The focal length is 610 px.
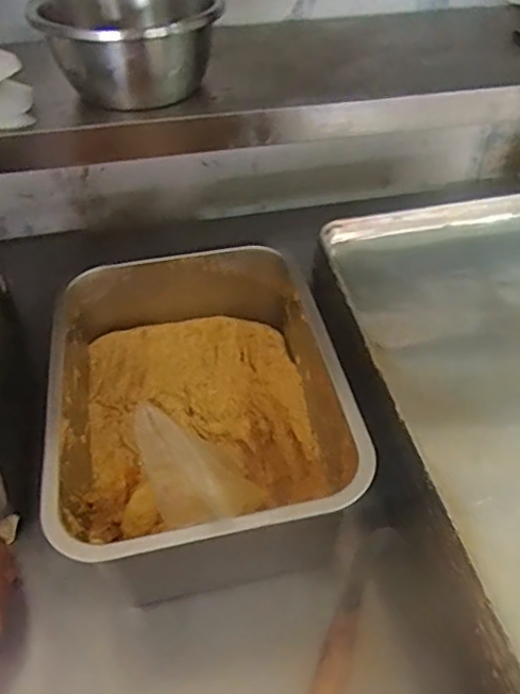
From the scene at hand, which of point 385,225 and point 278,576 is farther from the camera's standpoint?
point 385,225

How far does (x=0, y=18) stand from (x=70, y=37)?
35.2 cm

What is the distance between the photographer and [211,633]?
0.568 m

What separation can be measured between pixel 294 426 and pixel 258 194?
1.645 feet

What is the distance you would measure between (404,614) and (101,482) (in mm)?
309

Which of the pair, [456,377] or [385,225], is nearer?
[456,377]

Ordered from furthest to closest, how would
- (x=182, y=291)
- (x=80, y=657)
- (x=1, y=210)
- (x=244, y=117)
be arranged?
(x=1, y=210) → (x=182, y=291) → (x=244, y=117) → (x=80, y=657)

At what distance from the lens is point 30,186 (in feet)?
2.972

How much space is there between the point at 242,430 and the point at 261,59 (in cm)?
46.0

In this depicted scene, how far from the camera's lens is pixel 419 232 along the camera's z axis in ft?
2.536

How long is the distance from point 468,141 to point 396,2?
0.272m

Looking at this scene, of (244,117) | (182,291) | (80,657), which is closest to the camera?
(80,657)

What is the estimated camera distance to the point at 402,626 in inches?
21.39

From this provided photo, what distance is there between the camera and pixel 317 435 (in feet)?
2.064

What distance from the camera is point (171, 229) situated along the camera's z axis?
105.1 centimetres

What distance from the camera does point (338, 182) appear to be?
1.045 metres

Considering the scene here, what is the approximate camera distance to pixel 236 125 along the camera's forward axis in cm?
64.6

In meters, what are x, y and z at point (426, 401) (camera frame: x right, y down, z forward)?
(0.155, 0.051, 0.561)

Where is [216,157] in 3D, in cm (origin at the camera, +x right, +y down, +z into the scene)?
(-7.0, -30.4, 95.9)

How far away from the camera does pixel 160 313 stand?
28.91 inches

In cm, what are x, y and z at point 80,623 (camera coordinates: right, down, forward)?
(-16.2, 24.9, 57.1)
